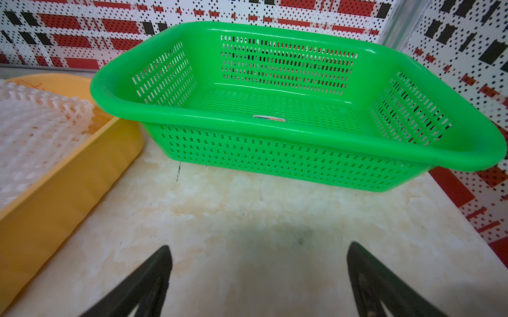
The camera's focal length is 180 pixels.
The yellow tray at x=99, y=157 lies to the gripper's left.
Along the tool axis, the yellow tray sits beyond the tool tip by 8 cm.
